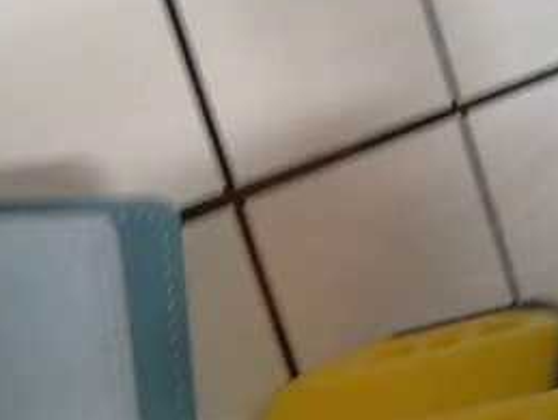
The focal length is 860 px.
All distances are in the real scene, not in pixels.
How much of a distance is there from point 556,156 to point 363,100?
0.337 ft

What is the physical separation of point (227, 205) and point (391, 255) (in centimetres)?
5.8

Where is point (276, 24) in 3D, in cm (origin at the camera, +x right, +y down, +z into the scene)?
(-0.1, -4.5, 21.0)

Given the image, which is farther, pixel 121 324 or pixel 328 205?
pixel 328 205

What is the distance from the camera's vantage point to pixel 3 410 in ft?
0.420

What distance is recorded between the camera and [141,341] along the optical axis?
0.474ft

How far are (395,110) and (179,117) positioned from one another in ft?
0.253

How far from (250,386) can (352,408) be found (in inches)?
0.93

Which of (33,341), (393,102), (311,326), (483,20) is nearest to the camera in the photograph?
(33,341)

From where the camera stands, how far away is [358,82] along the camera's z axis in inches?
9.03

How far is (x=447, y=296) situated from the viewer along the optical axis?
241mm

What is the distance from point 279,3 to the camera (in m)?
0.212

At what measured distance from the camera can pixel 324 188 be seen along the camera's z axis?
212 mm

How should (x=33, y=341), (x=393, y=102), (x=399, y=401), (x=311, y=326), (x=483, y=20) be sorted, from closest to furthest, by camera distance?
1. (x=33, y=341)
2. (x=399, y=401)
3. (x=311, y=326)
4. (x=393, y=102)
5. (x=483, y=20)

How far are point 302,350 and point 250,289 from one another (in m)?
0.020

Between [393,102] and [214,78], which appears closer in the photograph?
[214,78]

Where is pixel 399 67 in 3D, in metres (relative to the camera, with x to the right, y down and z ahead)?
(0.033, -0.039, 0.243)

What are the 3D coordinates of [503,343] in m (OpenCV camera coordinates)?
(0.044, 0.027, 0.172)

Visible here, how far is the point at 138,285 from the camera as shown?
14.5 cm

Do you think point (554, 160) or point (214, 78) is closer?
point (214, 78)

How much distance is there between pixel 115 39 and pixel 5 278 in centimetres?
6.3

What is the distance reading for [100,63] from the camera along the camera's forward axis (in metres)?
0.170

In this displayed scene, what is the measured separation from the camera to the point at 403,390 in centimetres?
17.3
